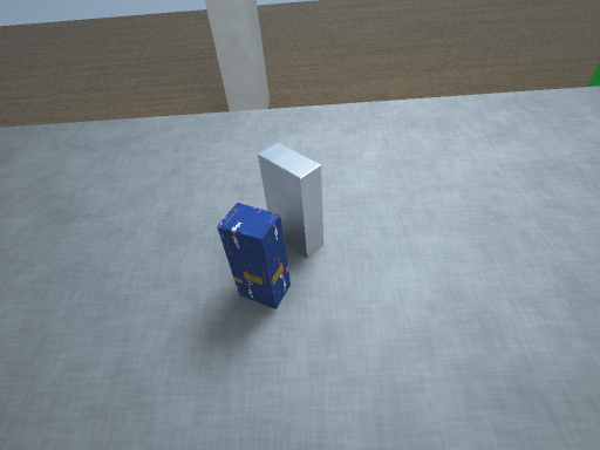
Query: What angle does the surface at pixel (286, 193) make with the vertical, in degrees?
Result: 0
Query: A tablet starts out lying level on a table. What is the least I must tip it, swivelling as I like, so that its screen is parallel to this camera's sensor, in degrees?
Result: 45
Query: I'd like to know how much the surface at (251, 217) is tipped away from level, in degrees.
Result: 0
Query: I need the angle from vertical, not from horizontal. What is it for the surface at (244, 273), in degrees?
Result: 0
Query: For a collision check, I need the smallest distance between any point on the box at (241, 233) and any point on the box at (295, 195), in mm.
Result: 40
